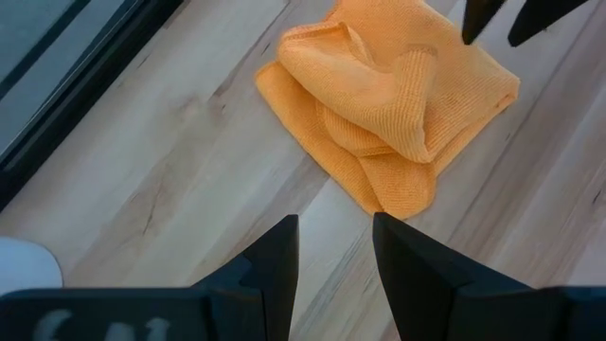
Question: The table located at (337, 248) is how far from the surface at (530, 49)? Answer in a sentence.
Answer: The table located at (337, 248) lies at a distance from the surface at (530, 49) of about 22.5 centimeters.

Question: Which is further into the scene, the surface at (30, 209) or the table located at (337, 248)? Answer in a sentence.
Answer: From the camera's viewpoint, the farther of the surface at (30, 209) and the table located at (337, 248) is the surface at (30, 209).

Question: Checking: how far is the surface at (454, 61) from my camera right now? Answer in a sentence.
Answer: The camera's distance to the surface at (454, 61) comes out to 23.6 centimeters.

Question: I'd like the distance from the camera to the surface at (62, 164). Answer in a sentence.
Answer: The camera sees the surface at (62, 164) at a depth of 28.2 centimeters.

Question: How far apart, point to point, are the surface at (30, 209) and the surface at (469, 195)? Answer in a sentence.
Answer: The real-world distance between the surface at (30, 209) and the surface at (469, 195) is approximately 37.6 centimeters.

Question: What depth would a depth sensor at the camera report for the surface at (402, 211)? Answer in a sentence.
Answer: The surface at (402, 211) sits 22.0 centimeters from the camera.

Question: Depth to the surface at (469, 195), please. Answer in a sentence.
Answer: The camera's distance to the surface at (469, 195) comes out to 22.8 centimeters.

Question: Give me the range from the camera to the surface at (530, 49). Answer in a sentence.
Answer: The surface at (530, 49) has a depth from the camera of 24.7 centimeters.

